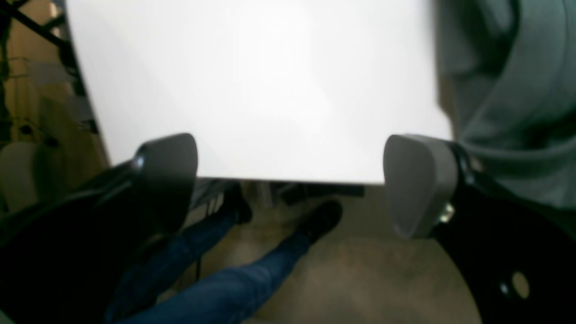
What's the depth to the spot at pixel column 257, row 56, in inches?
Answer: 7.1 in.
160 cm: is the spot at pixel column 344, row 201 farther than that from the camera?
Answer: No.
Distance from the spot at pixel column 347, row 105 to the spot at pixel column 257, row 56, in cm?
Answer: 7.7 cm.
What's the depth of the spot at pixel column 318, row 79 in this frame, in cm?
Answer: 16.5 cm.
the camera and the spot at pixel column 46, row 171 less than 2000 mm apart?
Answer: Yes.
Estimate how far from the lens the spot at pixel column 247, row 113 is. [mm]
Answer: 197 mm.
